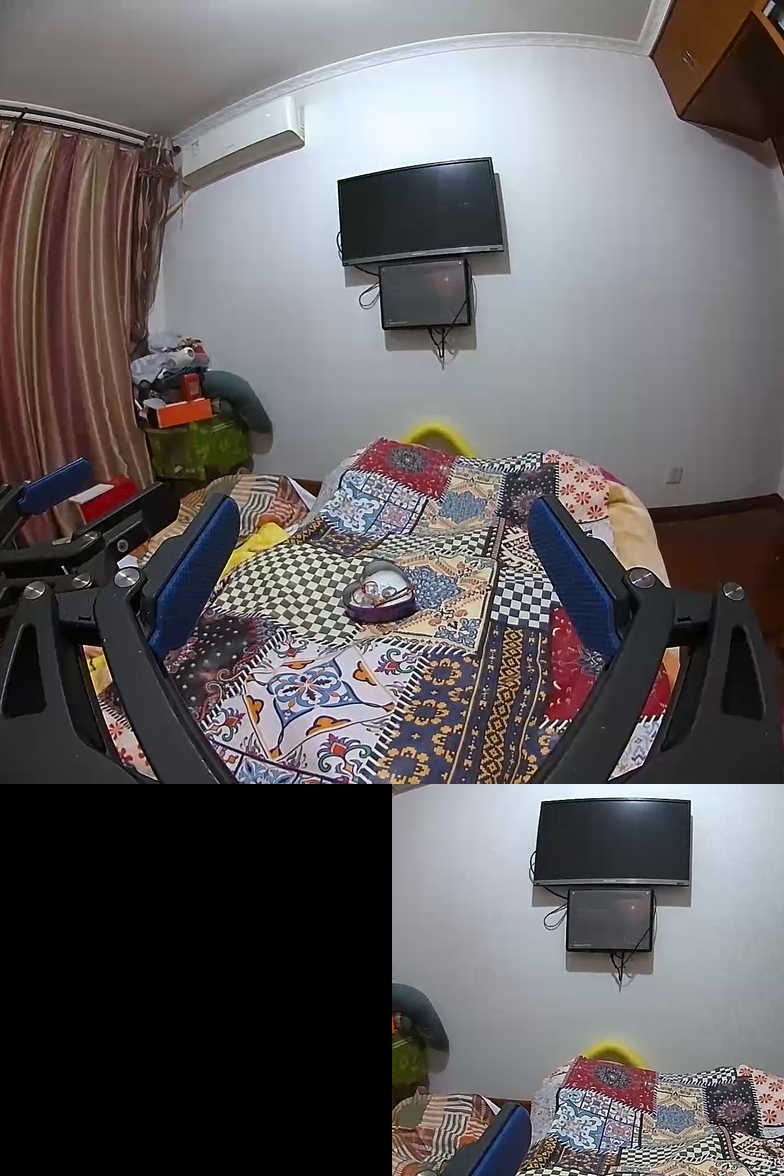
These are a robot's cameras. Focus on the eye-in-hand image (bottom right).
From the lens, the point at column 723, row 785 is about 5.0ft away.
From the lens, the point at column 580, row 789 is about 5.4ft away.
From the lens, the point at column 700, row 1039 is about 5.4ft away.
